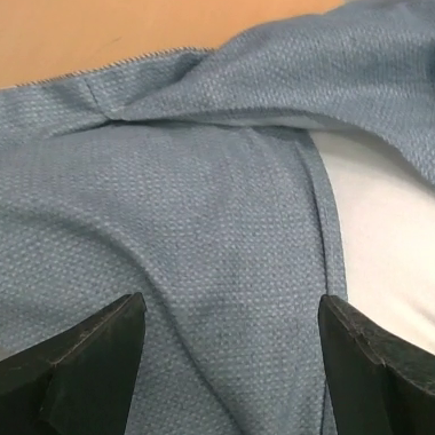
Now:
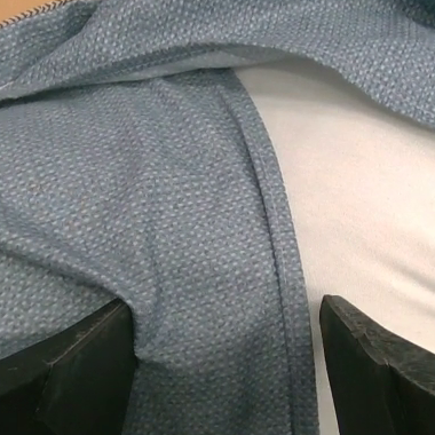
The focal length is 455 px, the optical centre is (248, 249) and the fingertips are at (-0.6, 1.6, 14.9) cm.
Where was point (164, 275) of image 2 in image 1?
[239, 286]
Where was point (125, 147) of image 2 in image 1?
[218, 178]
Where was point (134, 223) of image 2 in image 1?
[221, 239]
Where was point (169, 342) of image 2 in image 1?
[241, 345]
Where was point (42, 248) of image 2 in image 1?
[138, 244]
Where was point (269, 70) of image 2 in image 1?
[338, 136]
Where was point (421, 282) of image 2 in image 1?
out of view
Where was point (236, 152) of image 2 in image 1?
[305, 199]
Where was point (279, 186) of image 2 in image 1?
[337, 231]
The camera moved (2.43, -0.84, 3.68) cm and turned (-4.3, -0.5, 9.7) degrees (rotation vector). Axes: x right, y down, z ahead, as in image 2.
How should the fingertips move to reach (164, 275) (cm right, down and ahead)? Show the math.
In image 1: (239, 286)
Lens distortion: small
With the camera's turn undone = (239, 286) rotated by (4.3, 0.5, -9.7) degrees = (246, 253)
Parallax in x = 246 - 164 = 82 px
Pixels from centre = 246 - 248 = -2 px
Depth = (focal length * move right - pixels from centre * move ahead) / parallax = (455 * 2.43 - (-2) * 3.68) / 82 = (1105.65 - (-7.36)) / 82 = 1113.01 / 82 = 13.6 cm
Right of the camera = (x - centre x) * depth / focal length = (164 - 248) * 13.6 / 455 = -2.5 cm
Down from the camera = (y - centre y) * depth / focal length = (275 - 249) * 13.6 / 455 = 0.8 cm
Offset = (right, down, depth) - fingertips = (-2.5, 0.8, 13.6) - (-0.6, 1.6, 14.9) = (-1.9, -0.8, -1.3) cm
Between the fingers? maybe
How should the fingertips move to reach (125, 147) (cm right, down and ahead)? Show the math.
In image 1: (218, 178)
Lens distortion: small
With the camera's turn undone = (218, 178) rotated by (4.3, 0.5, -9.7) degrees = (207, 149)
Parallax in x = 207 - 125 = 82 px
Pixels from centre = 207 - 248 = -41 px
Depth = (focal length * move right - pixels from centre * move ahead) / parallax = (455 * 2.43 - (-41) * 3.68) / 82 = (1105.65 - (-150.88)) / 82 = 1256.53 / 82 = 15.3 cm
Right of the camera = (x - centre x) * depth / focal length = (125 - 248) * 15.3 / 455 = -4.1 cm
Down from the camera = (y - centre y) * depth / focal length = (147 - 249) * 15.3 / 455 = -3.4 cm
Offset = (right, down, depth) - fingertips = (-4.1, -3.4, 15.3) - (-0.6, 1.6, 14.9) = (-3.5, -5.0, 0.4) cm
Between the fingers? no
